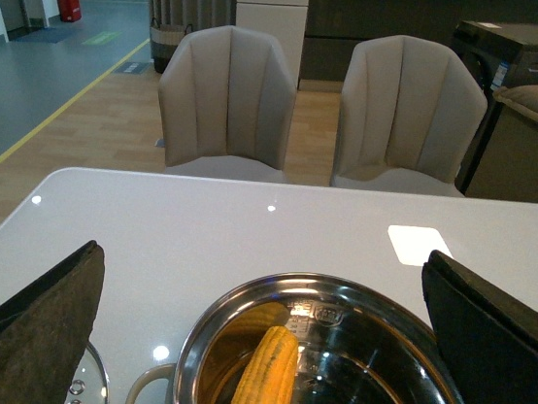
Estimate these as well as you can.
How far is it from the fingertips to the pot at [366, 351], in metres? 0.346 metres
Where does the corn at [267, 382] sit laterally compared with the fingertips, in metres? 0.026 metres right
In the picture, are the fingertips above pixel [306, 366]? yes
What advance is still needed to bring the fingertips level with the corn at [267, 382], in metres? 0.117 metres
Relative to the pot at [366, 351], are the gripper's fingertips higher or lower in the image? higher
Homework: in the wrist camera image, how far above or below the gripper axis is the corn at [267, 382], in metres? 0.242 metres down
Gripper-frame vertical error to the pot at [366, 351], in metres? 0.273 metres down
